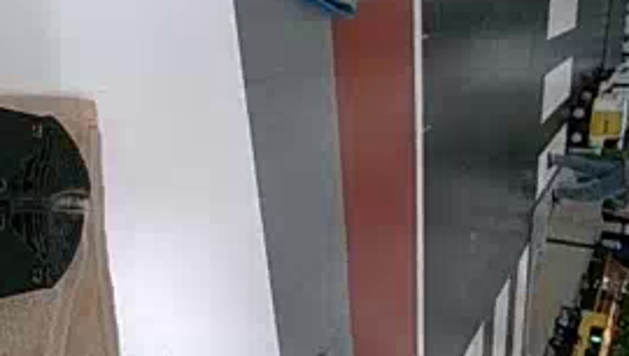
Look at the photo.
Q: What distance separates the spot at pixel (462, 180) from the camera, in metres? Number only.
A: 3.77
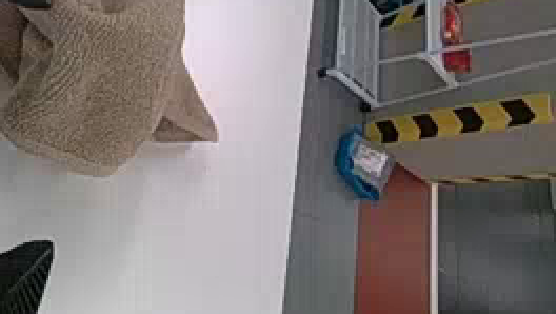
Q: What distance separates the spot at pixel (95, 312) from the camera, in metres? Number only.
A: 0.31
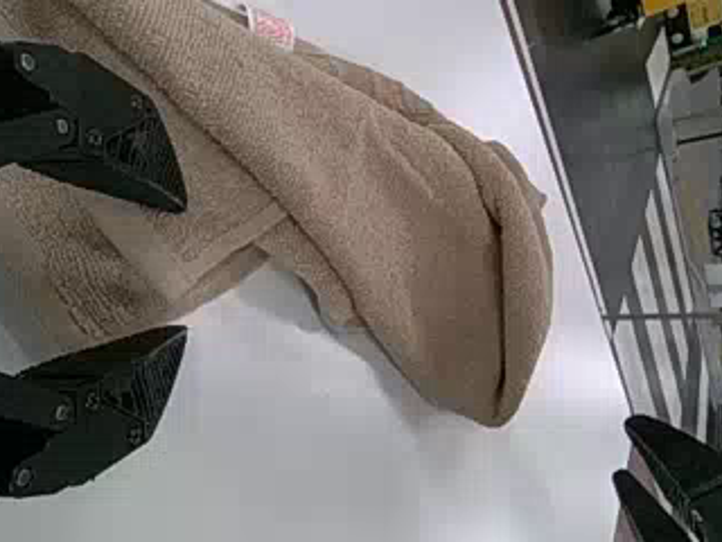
Q: What distance separates the spot at pixel (664, 416) from the camera, in metres? Number only.
A: 4.59
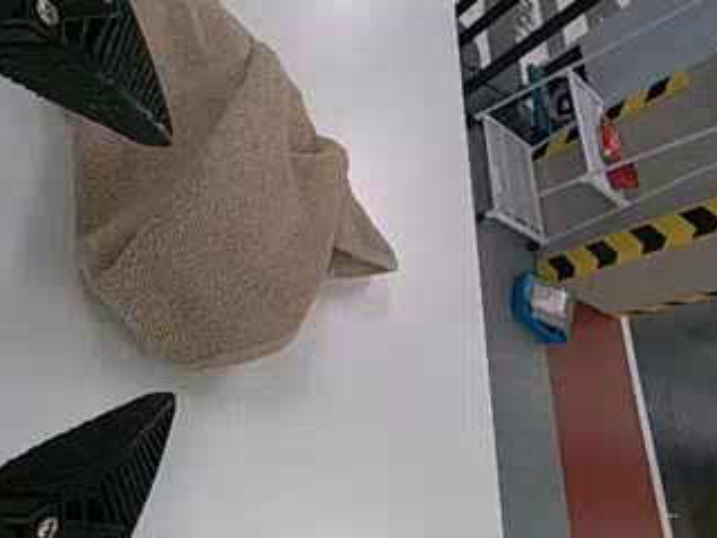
Q: What distance separates the spot at pixel (274, 81) from the camera, in metres? Number only.
A: 0.30
